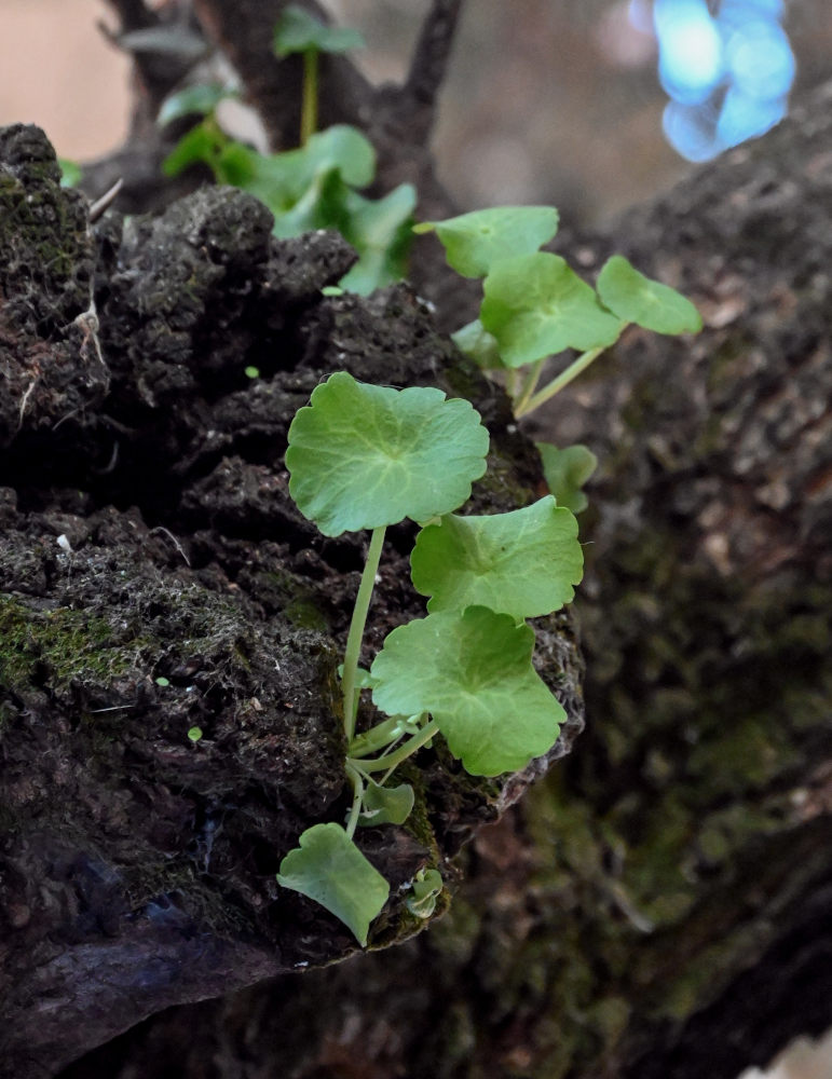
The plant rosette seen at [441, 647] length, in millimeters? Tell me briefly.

Maybe 91 millimeters.

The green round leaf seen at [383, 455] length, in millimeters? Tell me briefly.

Maybe 35 millimeters.

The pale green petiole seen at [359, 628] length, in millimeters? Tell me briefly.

Maybe 38 millimeters.

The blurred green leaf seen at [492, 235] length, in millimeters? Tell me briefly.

Maybe 32 millimeters.

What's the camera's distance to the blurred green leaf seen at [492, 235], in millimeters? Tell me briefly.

It's 327 millimeters away.

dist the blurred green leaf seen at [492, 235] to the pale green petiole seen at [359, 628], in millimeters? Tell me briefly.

Estimated: 112 millimeters.

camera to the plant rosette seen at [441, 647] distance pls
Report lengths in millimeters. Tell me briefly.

The camera is 245 millimeters from the plant rosette seen at [441, 647].

